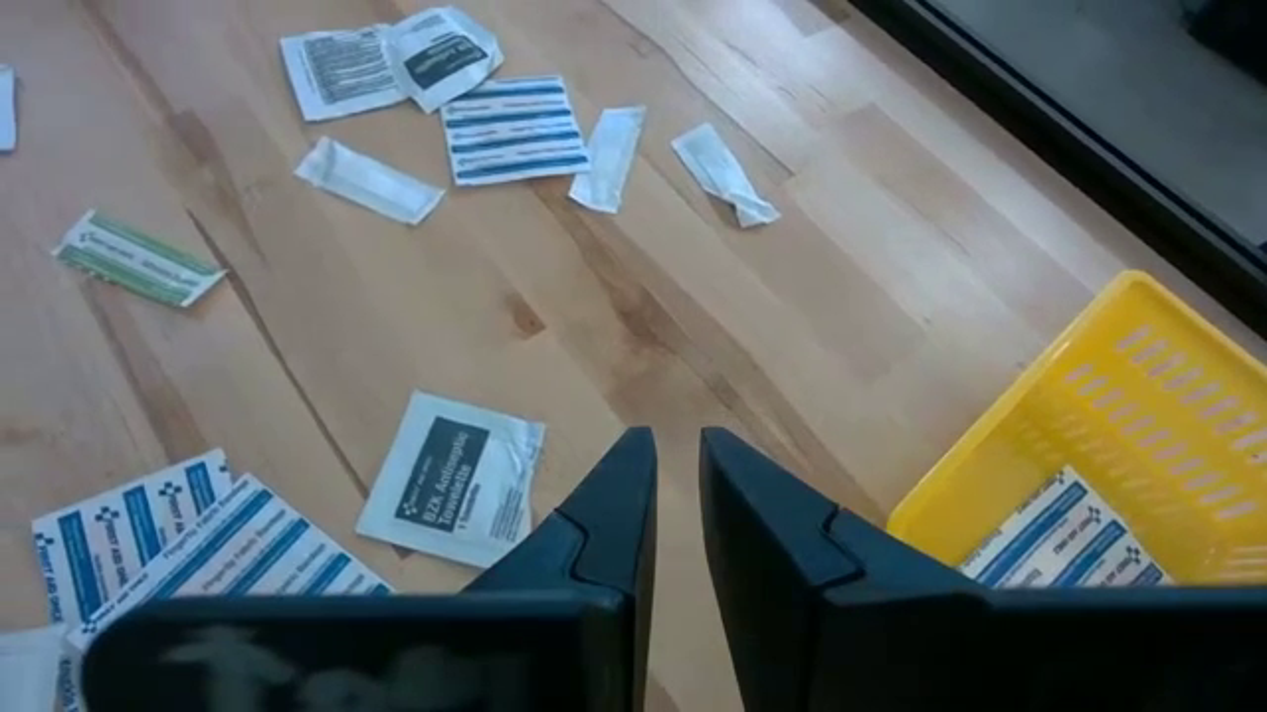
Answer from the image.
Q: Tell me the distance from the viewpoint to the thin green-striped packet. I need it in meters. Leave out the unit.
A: 0.239
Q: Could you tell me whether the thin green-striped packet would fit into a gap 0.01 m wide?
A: No.
